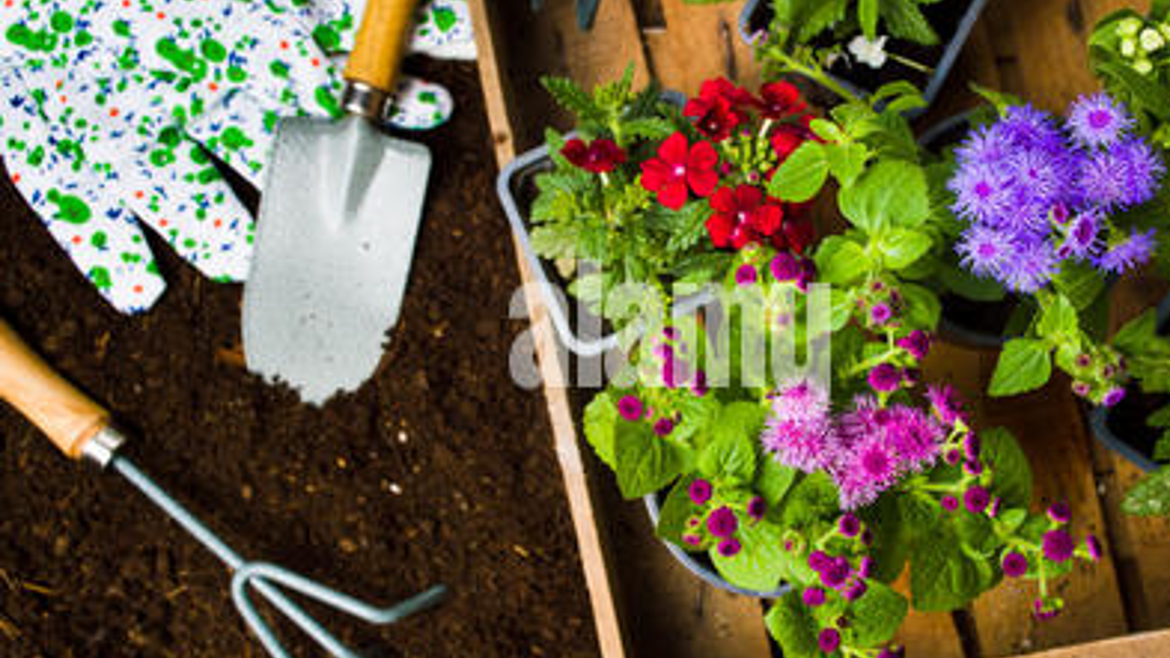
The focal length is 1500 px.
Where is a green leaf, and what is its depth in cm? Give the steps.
Location: (954, 564)
Opposite edges: (921, 608), (986, 519)
Span in pixels = √((986 - 921)² + (608 - 519)²) = 110 px
Physical span ≈ 3.9 cm
Depth = focal length · physical span / span in pixels = 1500 · 3.9 / 110 = 53.2 cm
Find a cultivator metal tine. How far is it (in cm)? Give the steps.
Location: (308, 623)
Opposite edges: (239, 611), (436, 602)
Span in pixels = √((436 - 239)² + (611 - 602)²) = 197 px
Physical span ≈ 10.1 cm
Depth = focal length · physical span / span in pixels = 1500 · 10.1 / 197 = 76.9 cm
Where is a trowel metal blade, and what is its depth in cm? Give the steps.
Location: (331, 254)
Opposite edges: (302, 397), (361, 120)
Span in pixels = √((361 - 302)² + (397 - 120)²) = 283 px
Physical span ≈ 15.1 cm
Depth = focal length · physical span / span in pixels = 1500 · 15.1 / 283 = 80.0 cm
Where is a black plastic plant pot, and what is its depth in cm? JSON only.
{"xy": [1141, 406], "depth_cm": 61.1}
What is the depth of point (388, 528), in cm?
79.8
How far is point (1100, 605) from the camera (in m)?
0.620
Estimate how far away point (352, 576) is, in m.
0.796
